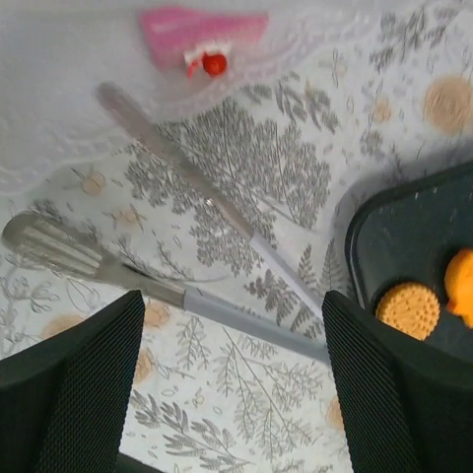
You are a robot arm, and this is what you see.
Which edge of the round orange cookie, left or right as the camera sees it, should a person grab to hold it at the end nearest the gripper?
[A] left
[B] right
A
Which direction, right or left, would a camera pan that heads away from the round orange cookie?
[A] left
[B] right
A
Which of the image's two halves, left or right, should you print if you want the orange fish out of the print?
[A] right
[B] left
B
